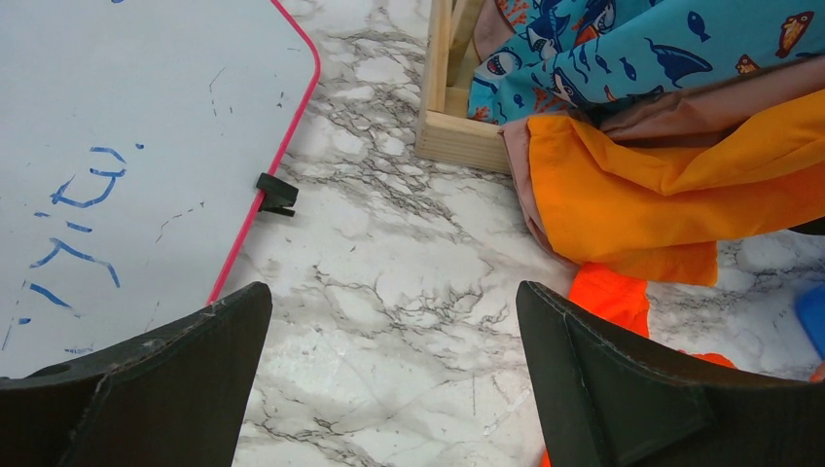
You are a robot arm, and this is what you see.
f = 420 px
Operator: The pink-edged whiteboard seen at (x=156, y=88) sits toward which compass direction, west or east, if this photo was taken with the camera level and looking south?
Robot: east
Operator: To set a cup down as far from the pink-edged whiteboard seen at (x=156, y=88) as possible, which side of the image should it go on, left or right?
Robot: right
